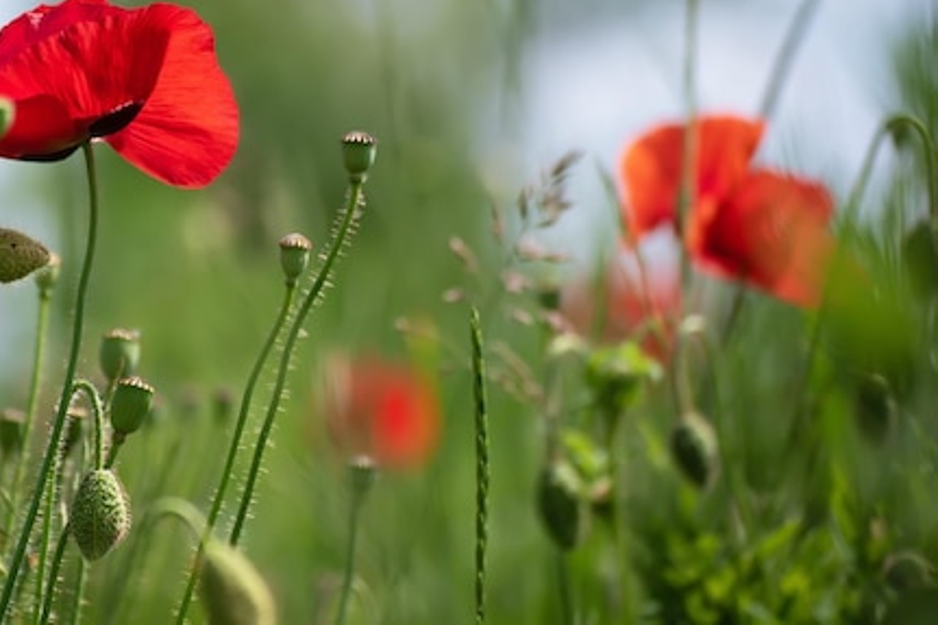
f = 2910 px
Question: Please tell me the depth of the bright red petal located at (183, 107) as seen from the camera. (Unit: cm) Digits only.
Answer: 62.0

Question: I want to know how far the red poppy flower located at (107, 88) is from the camera. (Unit: cm) Digits only.
Answer: 61.4

Question: Checking: how far is the surface at (129, 136) from my camera right now (cm)? Digits only.
Answer: 63.4

Question: Find the distance between the surface at (59, 109) and the camera. (Unit: cm) Digits only.
Answer: 60.0

Question: Of the two, the surface at (194, 125) and the surface at (934, 103), which is closest to the camera?
Answer: surface at (194, 125)

Question: How long would a straight line from the bright red petal located at (183, 107) to the red poppy flower located at (107, 88) be (cm)? Digits only.
Answer: 1.8

